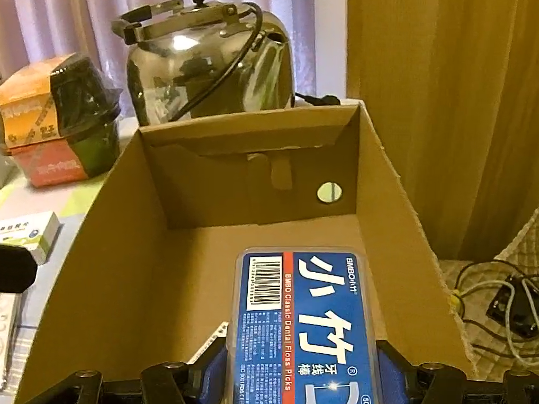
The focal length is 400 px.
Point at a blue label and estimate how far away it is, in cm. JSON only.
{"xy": [302, 368], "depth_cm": 12.2}
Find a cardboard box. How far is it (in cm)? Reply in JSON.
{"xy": [192, 194], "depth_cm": 39.1}
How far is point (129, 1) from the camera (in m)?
1.15
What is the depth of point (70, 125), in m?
0.43
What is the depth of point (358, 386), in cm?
11.9
